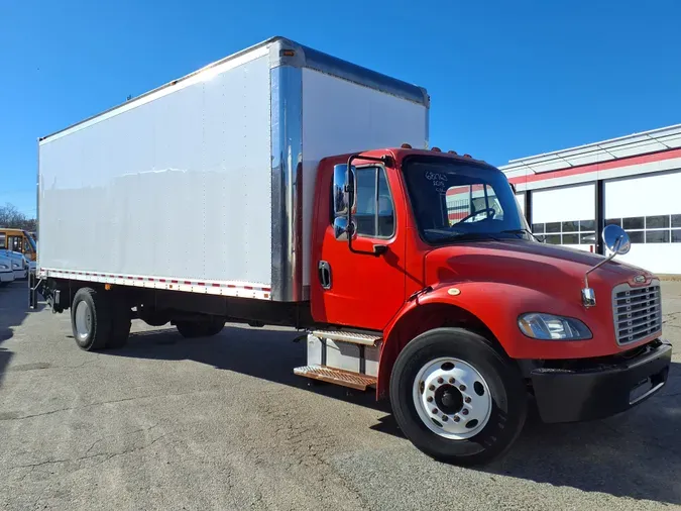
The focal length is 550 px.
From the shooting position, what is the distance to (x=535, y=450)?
429 cm

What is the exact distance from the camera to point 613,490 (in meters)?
3.59

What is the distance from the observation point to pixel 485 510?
330 centimetres

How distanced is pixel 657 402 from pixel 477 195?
2.80 metres

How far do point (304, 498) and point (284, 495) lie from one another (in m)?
0.14

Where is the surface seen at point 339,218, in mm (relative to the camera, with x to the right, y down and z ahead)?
(-9, -332, 4930)

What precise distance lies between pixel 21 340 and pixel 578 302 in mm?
9620

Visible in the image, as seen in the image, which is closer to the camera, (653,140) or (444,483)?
(444,483)

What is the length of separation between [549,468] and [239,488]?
2.21 meters

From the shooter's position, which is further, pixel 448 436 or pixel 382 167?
pixel 382 167

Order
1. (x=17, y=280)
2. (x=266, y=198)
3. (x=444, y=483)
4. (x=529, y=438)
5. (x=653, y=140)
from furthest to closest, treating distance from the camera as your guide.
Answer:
(x=17, y=280)
(x=653, y=140)
(x=266, y=198)
(x=529, y=438)
(x=444, y=483)

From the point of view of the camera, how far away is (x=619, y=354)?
3994 millimetres

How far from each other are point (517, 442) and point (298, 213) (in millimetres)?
2802

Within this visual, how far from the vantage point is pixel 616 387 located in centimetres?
370

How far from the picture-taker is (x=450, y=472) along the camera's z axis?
12.7ft

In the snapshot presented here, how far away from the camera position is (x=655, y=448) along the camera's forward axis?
4.31m

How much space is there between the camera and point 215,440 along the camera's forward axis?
179 inches

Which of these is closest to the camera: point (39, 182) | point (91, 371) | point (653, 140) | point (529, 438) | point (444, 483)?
point (444, 483)

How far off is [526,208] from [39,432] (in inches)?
1071

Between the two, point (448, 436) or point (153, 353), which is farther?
point (153, 353)

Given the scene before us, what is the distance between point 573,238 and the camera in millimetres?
26188

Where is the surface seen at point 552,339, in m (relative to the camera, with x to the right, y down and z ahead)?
(1.43, 0.57, 3.70)

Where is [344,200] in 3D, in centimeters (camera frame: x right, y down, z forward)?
(4, -48, 479)
